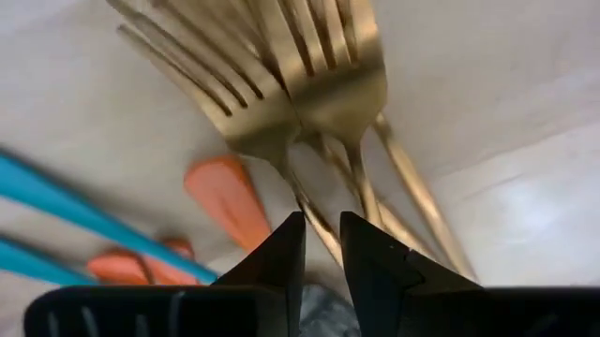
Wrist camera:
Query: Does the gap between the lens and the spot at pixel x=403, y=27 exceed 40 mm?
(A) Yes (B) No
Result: A
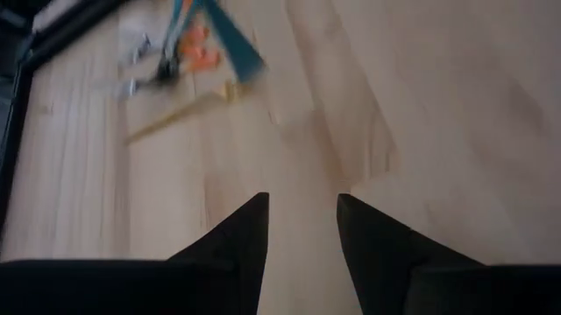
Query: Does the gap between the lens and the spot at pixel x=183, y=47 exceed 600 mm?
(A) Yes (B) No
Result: B
